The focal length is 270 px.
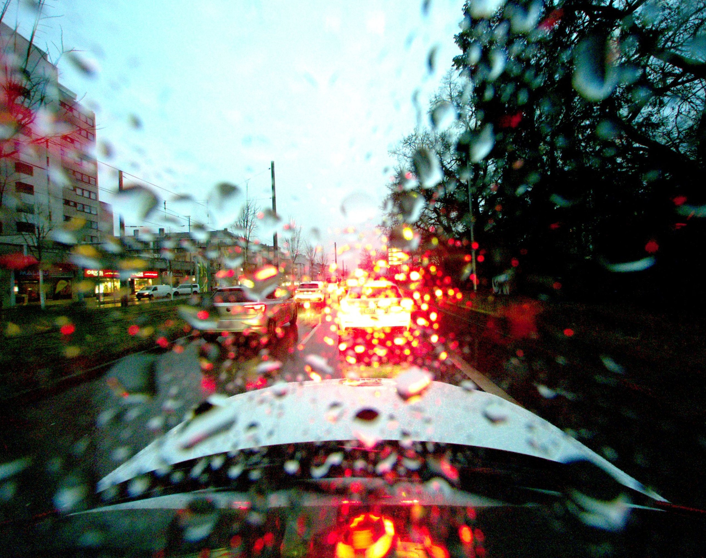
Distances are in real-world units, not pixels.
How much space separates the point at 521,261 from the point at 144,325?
1341 cm

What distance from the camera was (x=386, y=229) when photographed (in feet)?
100

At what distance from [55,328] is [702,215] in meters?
18.4

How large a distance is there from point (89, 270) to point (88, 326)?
4064cm

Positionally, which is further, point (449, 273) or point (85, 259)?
point (85, 259)

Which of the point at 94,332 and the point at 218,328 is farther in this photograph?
the point at 94,332

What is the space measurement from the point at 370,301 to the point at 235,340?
323 centimetres

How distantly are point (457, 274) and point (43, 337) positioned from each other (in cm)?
1787

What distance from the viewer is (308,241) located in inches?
1367

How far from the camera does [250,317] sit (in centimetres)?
636

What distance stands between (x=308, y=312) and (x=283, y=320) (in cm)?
810

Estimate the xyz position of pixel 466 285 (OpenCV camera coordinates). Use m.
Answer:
(6.71, 0.39, 15.65)

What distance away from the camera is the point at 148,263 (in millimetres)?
46969

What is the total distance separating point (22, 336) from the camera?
26.2 ft

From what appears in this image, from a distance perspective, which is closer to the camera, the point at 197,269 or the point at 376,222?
the point at 376,222

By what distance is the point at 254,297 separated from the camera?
256 inches

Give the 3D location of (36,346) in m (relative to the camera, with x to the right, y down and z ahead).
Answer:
(-7.19, 1.52, 6.22)

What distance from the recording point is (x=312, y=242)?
34558mm

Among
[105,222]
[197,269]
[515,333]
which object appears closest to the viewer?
[515,333]

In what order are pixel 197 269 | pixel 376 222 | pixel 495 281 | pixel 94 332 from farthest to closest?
pixel 197 269, pixel 376 222, pixel 495 281, pixel 94 332

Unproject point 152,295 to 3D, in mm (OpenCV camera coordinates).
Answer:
(-29225, 2417, 39692)

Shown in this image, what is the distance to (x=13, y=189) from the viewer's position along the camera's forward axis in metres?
4.58

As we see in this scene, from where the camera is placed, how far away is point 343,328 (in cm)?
623
